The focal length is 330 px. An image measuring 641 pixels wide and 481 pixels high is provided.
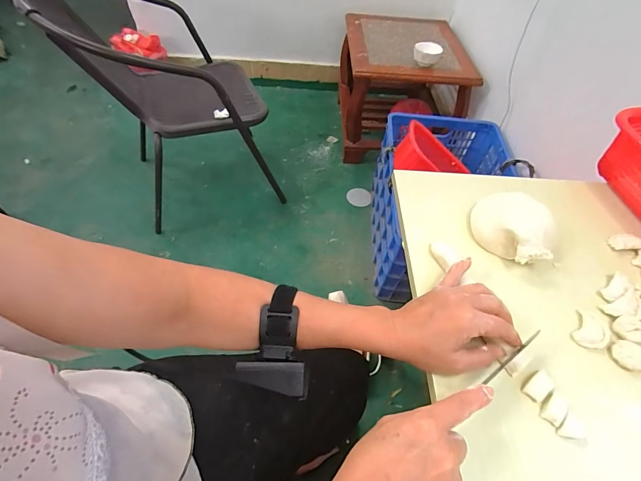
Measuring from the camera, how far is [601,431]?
0.959ft

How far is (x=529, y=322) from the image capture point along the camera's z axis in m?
0.344

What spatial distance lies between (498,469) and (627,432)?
5.11 inches

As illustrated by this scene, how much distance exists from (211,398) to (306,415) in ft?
0.439

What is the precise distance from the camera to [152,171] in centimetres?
147.6

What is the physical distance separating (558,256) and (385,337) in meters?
0.253

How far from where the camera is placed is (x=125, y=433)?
32.5 cm

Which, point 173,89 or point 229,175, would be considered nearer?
point 173,89

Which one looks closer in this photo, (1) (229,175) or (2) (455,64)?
(2) (455,64)

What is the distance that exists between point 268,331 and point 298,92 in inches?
71.58

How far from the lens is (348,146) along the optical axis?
1.467 meters

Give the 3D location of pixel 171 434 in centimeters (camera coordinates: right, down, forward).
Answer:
(-16.8, 21.8, 37.1)

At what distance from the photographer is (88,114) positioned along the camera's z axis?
1650 millimetres

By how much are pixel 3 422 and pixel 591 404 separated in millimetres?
451

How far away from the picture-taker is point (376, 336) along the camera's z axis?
0.308 meters

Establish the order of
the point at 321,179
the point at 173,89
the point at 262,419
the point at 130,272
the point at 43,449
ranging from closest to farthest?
the point at 43,449 → the point at 130,272 → the point at 262,419 → the point at 173,89 → the point at 321,179

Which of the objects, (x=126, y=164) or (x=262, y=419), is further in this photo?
(x=126, y=164)

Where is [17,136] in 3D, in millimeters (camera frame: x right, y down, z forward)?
(-1583, -542, 1726)

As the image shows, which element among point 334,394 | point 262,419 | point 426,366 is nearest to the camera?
point 426,366

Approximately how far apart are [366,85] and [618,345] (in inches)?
46.80

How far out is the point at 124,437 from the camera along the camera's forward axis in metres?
0.321

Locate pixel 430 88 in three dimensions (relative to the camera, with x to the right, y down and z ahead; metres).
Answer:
(0.581, -0.806, 1.746)

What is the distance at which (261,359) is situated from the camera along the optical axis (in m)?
0.316
